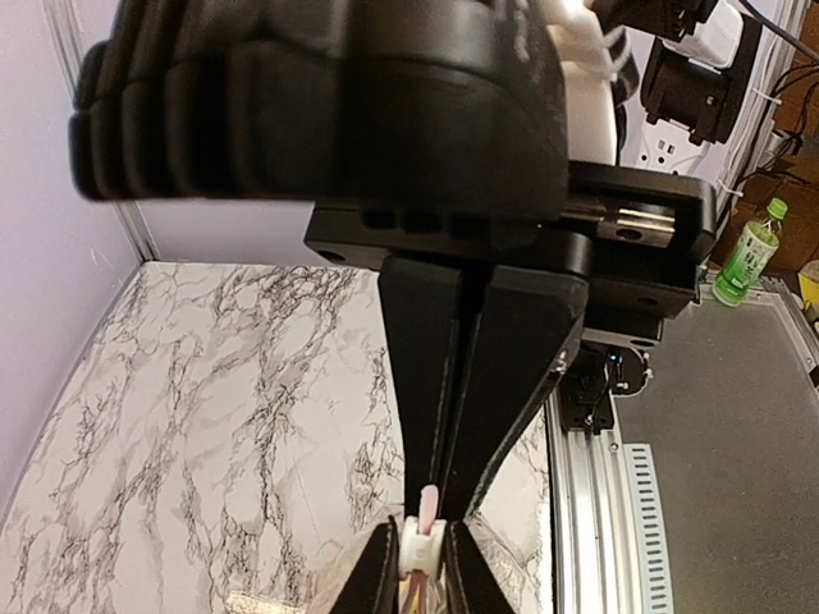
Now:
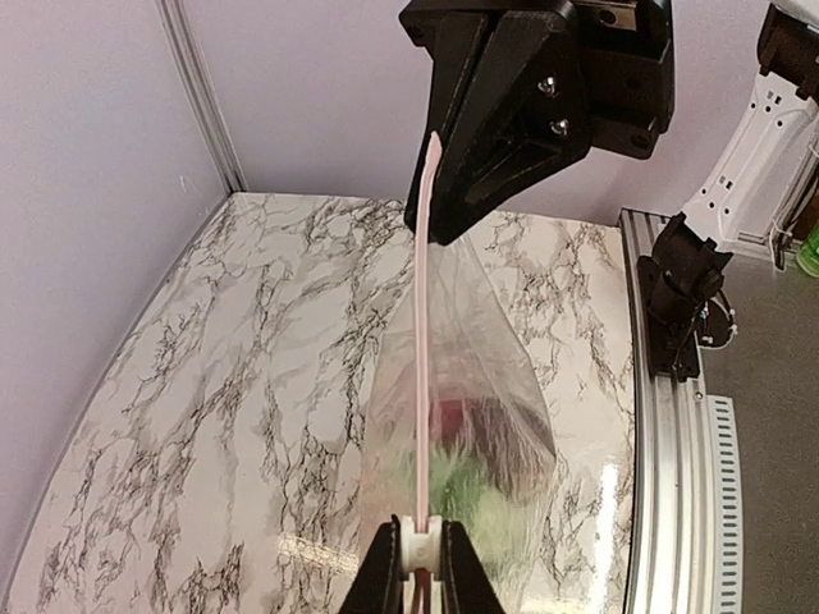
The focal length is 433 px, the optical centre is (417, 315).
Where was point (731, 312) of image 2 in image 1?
[645, 356]
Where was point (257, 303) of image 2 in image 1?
[170, 382]
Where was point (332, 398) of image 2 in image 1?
[246, 478]
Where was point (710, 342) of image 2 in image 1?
[625, 388]
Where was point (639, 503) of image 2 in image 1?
[559, 557]
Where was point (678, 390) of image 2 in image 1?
[593, 443]
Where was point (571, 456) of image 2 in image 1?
[485, 521]
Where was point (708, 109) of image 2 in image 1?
hidden
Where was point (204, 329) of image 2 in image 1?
[121, 410]
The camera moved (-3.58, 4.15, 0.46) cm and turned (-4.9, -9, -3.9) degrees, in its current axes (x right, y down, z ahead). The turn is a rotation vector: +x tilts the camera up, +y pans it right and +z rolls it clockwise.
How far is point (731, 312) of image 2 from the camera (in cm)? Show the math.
In image 1: (645, 356)
Lens distortion: too large to triangulate
Depth by eye: about 49.3 cm
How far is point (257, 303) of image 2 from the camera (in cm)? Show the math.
In image 1: (170, 382)
Lens distortion: too large to triangulate
Depth by eye: about 57.9 cm
